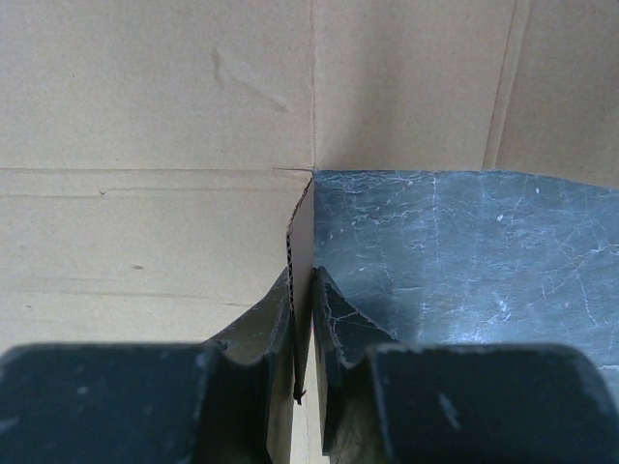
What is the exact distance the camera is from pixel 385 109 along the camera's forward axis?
0.130 metres

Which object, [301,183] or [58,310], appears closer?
[301,183]

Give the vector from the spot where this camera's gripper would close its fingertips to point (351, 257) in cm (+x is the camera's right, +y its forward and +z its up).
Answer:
(2.0, 1.0, 0.7)

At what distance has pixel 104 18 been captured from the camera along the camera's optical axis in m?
0.124

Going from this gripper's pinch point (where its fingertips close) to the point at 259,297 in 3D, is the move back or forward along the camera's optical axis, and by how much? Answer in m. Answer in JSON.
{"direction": "forward", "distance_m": 0.023}

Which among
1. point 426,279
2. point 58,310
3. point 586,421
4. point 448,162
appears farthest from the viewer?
point 58,310

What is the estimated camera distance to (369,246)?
156 mm

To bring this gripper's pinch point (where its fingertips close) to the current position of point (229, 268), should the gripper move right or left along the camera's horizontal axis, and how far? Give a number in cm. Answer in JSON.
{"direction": "left", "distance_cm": 3.3}

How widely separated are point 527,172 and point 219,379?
137mm

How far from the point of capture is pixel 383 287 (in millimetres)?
165

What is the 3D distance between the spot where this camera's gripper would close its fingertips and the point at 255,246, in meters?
0.026

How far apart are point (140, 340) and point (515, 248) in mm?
181

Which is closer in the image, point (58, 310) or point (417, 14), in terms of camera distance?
point (417, 14)

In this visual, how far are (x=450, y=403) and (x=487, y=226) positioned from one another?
131 mm

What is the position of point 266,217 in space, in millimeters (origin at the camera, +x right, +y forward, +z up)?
(-17, 153, 7)

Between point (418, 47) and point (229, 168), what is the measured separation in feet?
0.257

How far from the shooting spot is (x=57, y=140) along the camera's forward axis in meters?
0.146

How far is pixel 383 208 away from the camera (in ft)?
0.484

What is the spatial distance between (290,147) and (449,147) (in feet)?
0.187

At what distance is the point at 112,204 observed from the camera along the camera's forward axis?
15.7 cm

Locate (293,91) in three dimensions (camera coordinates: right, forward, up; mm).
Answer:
(-5, 130, 49)

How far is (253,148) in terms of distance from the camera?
0.141 metres

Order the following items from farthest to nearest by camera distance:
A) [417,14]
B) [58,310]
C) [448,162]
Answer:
[58,310]
[448,162]
[417,14]

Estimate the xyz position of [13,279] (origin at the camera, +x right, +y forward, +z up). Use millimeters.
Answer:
(-143, 181, -23)

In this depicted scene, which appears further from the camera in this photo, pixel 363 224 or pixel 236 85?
pixel 363 224

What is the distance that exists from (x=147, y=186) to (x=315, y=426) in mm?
157

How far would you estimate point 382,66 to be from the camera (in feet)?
0.407
